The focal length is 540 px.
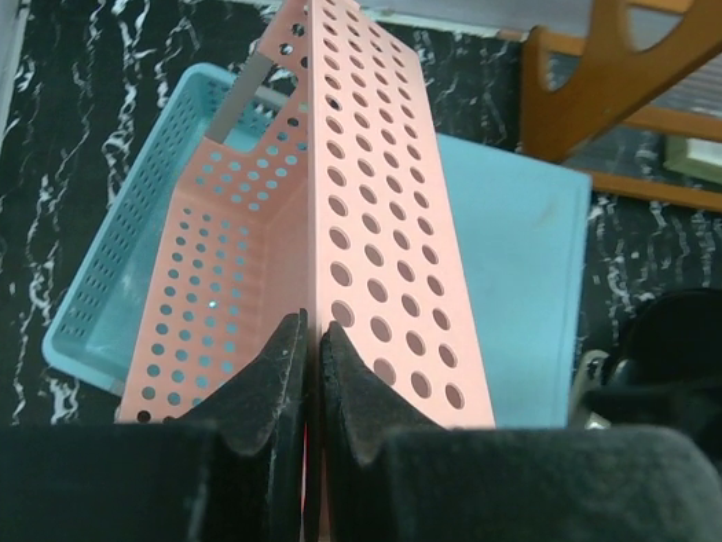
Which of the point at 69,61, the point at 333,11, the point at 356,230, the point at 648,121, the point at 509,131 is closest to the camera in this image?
the point at 356,230

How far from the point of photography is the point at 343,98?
0.212 meters

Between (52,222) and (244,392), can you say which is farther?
(52,222)

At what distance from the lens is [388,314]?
0.163 meters

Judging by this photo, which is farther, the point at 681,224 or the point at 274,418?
the point at 681,224

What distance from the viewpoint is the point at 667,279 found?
63.3 cm

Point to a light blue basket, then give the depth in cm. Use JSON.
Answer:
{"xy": [139, 240], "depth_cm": 51.9}

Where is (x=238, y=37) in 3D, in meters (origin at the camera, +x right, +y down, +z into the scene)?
(-0.137, -0.260, 0.585)

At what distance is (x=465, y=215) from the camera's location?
504 millimetres

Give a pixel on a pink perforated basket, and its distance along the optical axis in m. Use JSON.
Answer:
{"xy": [374, 226], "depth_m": 0.184}

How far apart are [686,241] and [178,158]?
22.85 inches

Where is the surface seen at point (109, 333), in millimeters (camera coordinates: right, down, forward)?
(-240, 60, 497)

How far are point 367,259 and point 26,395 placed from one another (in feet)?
1.479

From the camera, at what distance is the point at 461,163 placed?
0.514m

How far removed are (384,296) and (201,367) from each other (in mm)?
158

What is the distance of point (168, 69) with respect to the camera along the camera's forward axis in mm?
561

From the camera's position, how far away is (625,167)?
2.133ft

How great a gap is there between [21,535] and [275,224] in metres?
0.335

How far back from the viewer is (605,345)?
602 mm
